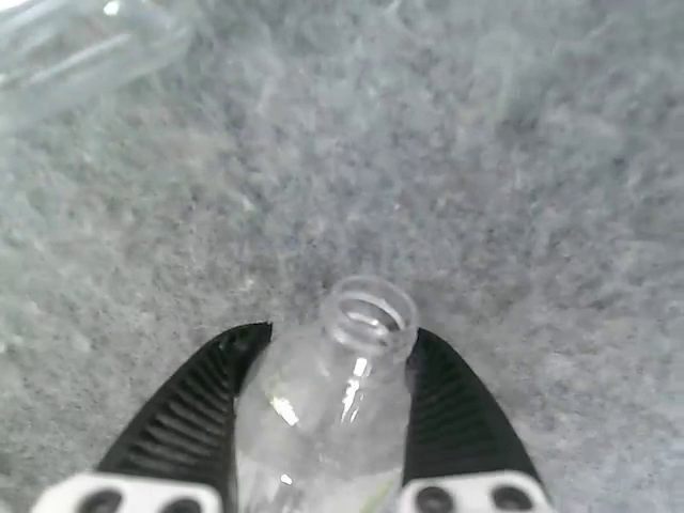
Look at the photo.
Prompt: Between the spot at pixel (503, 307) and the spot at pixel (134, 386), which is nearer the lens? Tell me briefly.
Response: The spot at pixel (503, 307), by the look of it.

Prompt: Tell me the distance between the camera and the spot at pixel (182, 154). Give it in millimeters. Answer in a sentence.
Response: The depth is 112 millimeters.

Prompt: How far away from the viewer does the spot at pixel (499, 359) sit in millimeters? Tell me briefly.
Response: Around 131 millimeters.

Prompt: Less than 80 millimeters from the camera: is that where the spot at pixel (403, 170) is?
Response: no

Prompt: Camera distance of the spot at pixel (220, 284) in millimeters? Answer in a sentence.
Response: It's about 128 millimeters away.

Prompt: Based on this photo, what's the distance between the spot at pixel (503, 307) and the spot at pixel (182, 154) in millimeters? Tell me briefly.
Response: Roughly 87 millimeters in a straight line.

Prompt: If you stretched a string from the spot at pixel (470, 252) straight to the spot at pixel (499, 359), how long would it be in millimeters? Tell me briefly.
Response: Close to 34 millimeters.

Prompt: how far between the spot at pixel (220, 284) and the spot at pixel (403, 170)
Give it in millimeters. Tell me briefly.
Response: Around 57 millimeters, point to point.

